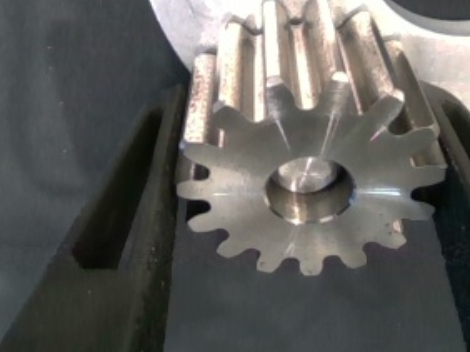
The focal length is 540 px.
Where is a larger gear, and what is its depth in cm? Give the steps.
Pixel: (312, 149)
Opposite edges: (188, 121), (439, 149)
Size in pixels = √((439 − 188)² + (149 − 121)²) = 253 px
Physical size ≈ 4.6 cm
Depth = focal length × physical size ÷ size in pixels = 540 × 4.6 ÷ 253 = 9.8 cm
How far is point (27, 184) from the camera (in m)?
0.155
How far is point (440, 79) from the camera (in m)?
0.121
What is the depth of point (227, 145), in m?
0.094
